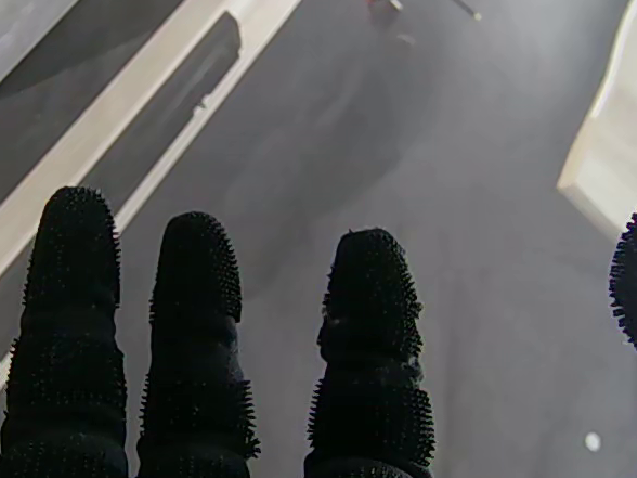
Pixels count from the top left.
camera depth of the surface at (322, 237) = 663 mm
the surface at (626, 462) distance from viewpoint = 838 mm
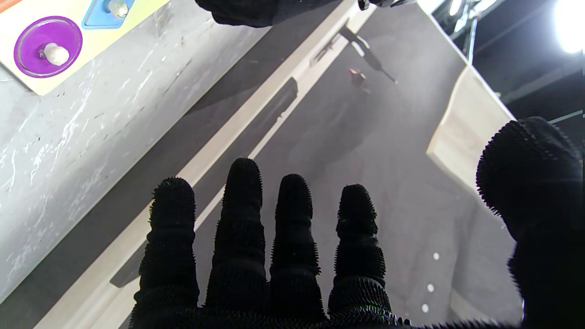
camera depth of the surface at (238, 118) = 584 mm
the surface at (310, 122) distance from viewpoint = 663 mm
